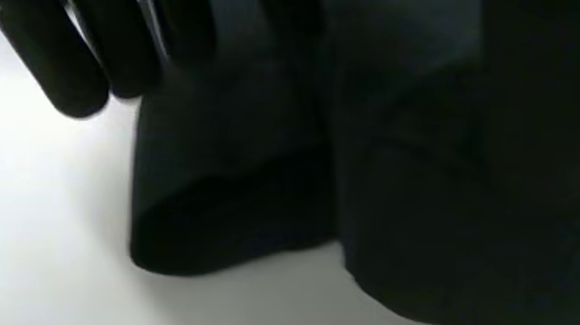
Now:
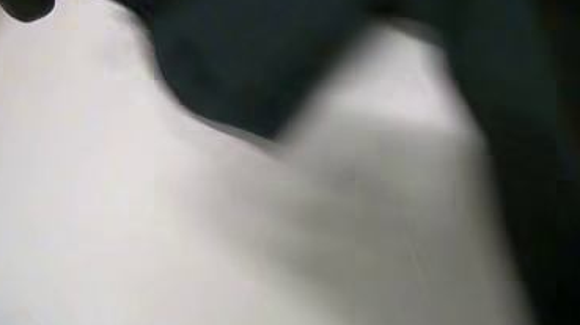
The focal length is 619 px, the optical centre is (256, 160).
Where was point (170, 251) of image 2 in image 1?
[100, 215]
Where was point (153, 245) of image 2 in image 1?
[78, 200]
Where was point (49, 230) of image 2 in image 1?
out of view
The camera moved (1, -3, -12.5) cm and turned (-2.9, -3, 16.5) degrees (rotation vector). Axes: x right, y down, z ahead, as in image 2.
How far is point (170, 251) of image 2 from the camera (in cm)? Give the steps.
Match in image 1: (100, 215)
Lens distortion: small
Corrected for the turn = (100, 215) rotated by (2.9, 3, -16.5) degrees = (151, 220)
Parallax in y = 220 − 251 = -31 px
Pixels from centre = 220 − 160 = 60 px
Depth = (focal length × move down − pixels from centre × move ahead) / parallax = (619 × (-3) − 60 × (-12.5)) / (-31) = (-1857 − (-750)) / (-31) = -1107 / (-31) = 35.7 cm
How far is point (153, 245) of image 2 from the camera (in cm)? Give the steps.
Match in image 1: (78, 200)
Lens distortion: small
Corrected for the turn = (78, 200) rotated by (2.9, 3, -16.5) degrees = (127, 212)
Parallax in y = 212 − 245 = -33 px
Pixels from centre = 212 − 160 = 52 px
Depth = (focal length × move down − pixels from centre × move ahead) / parallax = (619 × (-3) − 52 × (-12.5)) / (-33) = (-1857 − (-650)) / (-33) = -1207 / (-33) = 36.6 cm
